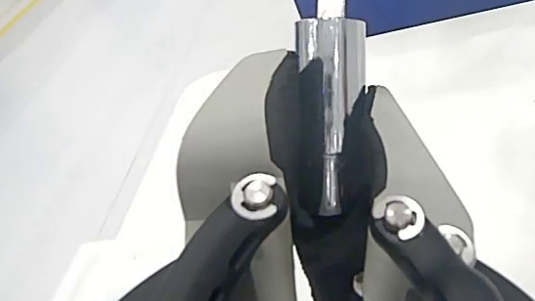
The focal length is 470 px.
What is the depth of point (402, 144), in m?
0.105
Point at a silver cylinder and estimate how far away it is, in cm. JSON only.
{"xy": [337, 43], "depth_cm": 11.5}
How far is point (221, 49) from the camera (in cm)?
207.6
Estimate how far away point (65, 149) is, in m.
1.829
